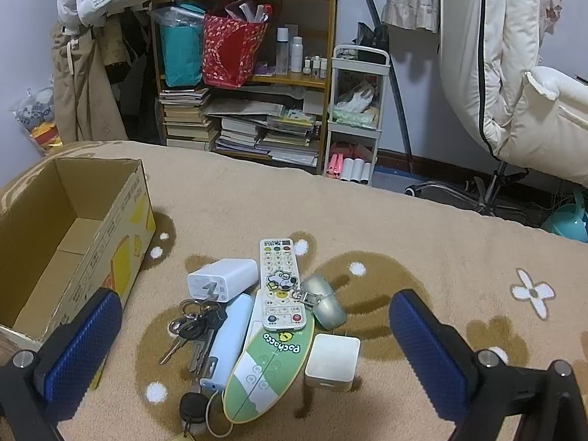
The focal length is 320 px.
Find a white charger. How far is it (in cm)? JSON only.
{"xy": [224, 279], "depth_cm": 30.1}
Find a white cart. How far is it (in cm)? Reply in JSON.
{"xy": [359, 105], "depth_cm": 104.9}
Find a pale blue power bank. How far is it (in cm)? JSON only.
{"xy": [229, 341], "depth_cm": 28.1}
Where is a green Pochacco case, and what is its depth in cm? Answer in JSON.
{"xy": [270, 364], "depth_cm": 26.0}
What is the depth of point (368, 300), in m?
0.332
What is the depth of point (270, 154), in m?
1.252
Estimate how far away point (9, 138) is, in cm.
107.2
